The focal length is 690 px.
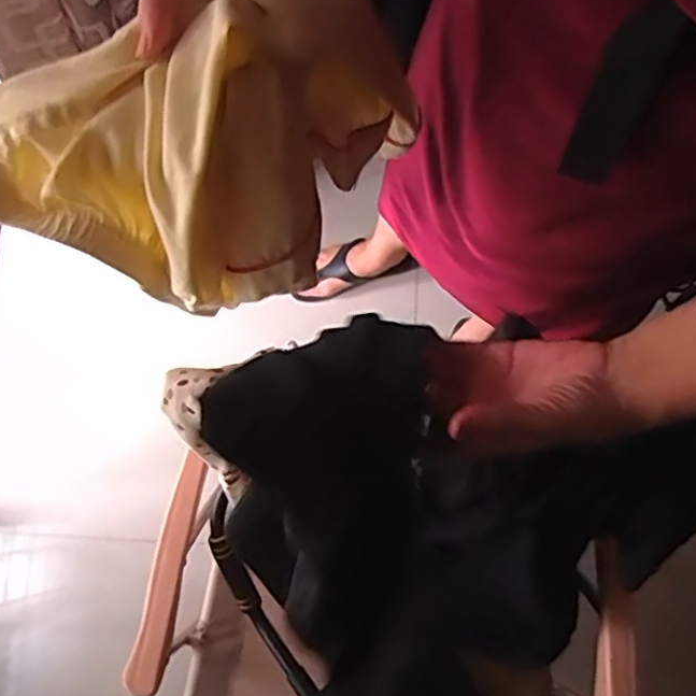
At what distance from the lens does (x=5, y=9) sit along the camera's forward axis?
0.79 meters

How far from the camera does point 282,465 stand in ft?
1.16

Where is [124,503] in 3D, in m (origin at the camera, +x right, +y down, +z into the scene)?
(-0.455, 0.318, 1.370)

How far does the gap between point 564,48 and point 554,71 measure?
2.1 cm

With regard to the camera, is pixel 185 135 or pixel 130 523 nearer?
pixel 185 135

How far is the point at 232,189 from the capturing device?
0.45m

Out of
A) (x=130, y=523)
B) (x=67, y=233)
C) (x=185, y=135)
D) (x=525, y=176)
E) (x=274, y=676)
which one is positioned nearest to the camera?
(x=185, y=135)

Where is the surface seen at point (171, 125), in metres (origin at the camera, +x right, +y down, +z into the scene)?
(-0.099, -0.124, 0.391)

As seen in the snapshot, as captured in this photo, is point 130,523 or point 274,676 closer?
point 274,676

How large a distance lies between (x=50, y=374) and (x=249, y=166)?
110.4 centimetres

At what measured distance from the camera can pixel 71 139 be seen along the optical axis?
403 millimetres

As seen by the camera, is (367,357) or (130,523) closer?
(367,357)

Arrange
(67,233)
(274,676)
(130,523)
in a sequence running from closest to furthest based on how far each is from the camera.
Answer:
1. (67,233)
2. (274,676)
3. (130,523)

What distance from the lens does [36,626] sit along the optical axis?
1.59 meters

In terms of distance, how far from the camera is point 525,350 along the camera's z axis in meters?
0.45

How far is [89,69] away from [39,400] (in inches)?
43.75

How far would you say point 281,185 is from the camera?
45.4cm

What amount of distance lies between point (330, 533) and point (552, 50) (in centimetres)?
31.1

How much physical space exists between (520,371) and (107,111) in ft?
0.96

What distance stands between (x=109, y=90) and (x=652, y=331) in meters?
0.34

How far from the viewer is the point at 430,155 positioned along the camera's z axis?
76.8 centimetres

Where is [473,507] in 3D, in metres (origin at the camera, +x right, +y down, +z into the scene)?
(0.110, 0.141, 0.602)

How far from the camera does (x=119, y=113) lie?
15.80 inches
